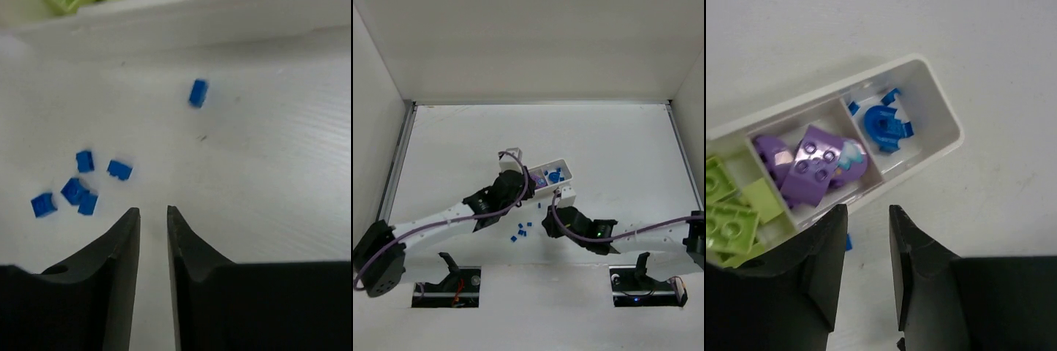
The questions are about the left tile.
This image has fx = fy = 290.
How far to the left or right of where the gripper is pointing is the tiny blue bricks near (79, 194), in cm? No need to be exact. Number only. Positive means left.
6

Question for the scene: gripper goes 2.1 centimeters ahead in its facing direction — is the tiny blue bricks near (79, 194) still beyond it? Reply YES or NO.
YES

